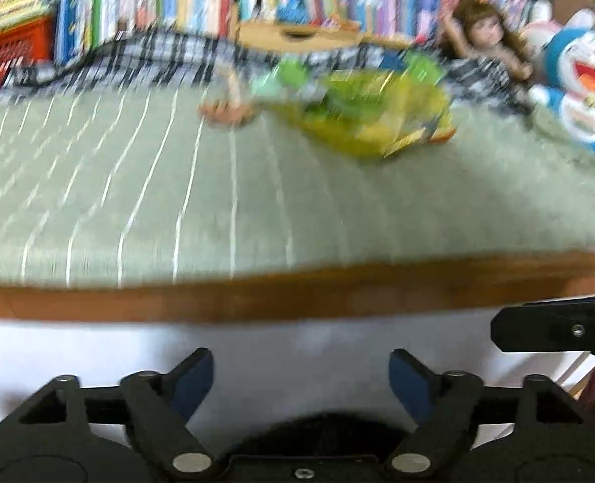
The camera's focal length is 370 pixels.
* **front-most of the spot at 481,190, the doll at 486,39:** The spot at 481,190
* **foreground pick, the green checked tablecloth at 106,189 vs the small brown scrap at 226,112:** The green checked tablecloth
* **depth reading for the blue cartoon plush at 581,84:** 46 cm
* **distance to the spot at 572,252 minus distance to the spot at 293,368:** -9 cm
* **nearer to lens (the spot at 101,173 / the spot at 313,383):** The spot at 101,173
